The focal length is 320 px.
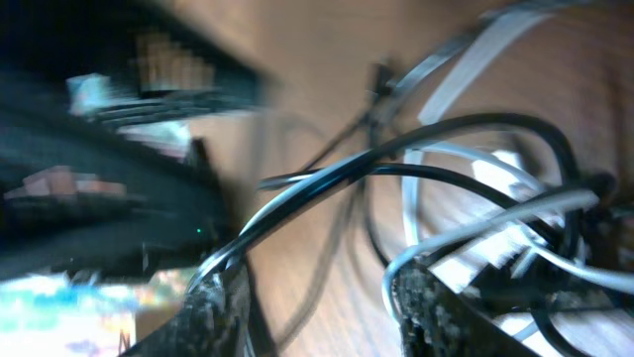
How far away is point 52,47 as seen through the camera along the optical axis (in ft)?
0.364

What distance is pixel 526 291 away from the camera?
119 mm

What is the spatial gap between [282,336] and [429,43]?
26.3 cm

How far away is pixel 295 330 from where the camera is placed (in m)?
0.273

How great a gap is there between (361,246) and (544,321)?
10.6 centimetres

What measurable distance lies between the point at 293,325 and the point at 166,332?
23.4 cm

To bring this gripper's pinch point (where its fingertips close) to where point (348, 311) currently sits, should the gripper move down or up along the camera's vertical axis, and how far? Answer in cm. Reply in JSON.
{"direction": "down", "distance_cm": 5.6}

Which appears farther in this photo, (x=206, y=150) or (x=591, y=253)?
(x=206, y=150)

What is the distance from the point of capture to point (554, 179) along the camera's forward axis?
0.120 m

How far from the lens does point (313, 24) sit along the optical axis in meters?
0.263

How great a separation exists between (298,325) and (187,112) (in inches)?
8.08

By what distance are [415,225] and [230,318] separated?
11.7 centimetres

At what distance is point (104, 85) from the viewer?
0.428 ft

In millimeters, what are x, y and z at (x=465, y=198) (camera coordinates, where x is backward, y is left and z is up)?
(-149, -70, -10)

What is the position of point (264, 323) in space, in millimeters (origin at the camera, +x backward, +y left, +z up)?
(-322, 49, -147)

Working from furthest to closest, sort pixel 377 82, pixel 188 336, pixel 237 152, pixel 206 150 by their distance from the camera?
1. pixel 206 150
2. pixel 237 152
3. pixel 377 82
4. pixel 188 336

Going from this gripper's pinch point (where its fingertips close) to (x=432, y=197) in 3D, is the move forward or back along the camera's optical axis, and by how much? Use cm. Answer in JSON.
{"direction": "forward", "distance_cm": 6.9}

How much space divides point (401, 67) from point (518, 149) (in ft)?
0.266

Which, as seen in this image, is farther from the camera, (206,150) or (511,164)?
(206,150)

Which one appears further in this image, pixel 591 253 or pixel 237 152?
pixel 237 152

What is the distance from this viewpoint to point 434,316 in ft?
0.235

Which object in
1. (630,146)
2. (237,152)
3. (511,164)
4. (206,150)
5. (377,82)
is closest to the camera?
(630,146)

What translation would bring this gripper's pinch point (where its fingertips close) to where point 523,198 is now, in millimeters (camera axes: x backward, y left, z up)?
(-33, -84, 26)

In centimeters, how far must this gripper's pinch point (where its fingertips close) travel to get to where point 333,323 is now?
15.3

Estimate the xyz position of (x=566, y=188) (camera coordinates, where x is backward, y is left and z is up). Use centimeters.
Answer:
(-11.5, -9.1, -0.4)

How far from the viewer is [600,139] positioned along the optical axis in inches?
4.29

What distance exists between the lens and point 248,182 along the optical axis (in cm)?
37.0
